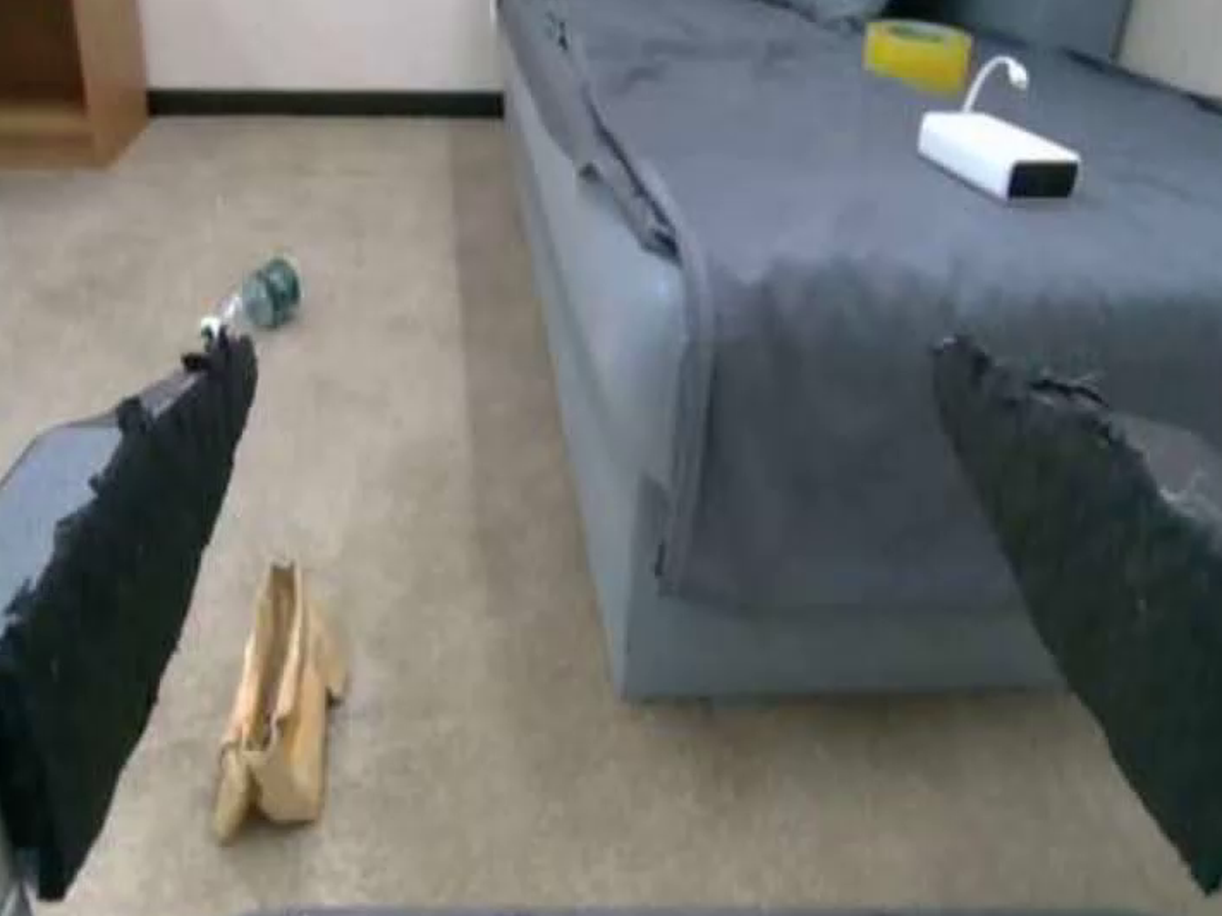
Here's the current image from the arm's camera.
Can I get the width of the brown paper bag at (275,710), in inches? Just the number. 2.9
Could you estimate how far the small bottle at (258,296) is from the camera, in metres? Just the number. 1.144
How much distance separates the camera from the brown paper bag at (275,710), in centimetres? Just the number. 61.7
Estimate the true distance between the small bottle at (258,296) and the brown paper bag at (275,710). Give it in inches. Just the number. 24.4
